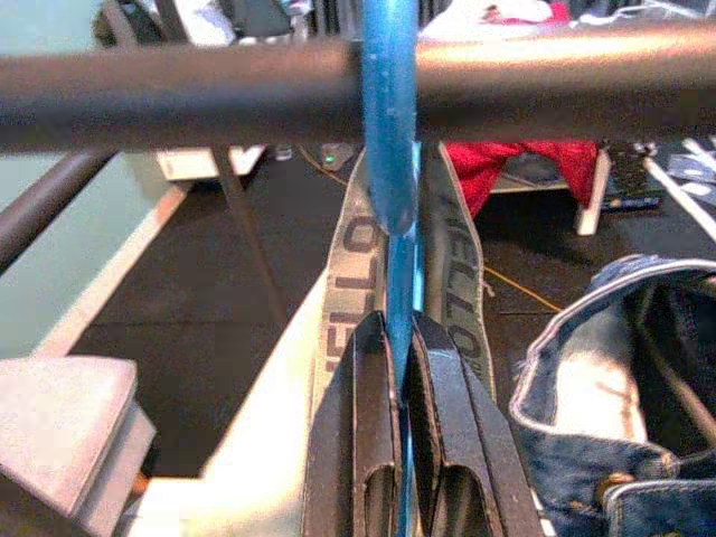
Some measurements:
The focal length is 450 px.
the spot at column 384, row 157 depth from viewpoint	7 centimetres
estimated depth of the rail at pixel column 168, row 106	8 centimetres
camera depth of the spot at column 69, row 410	71 centimetres
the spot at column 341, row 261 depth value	14 centimetres
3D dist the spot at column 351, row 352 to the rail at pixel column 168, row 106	6 centimetres
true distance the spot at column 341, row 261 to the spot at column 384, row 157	7 centimetres
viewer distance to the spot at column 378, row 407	7 centimetres
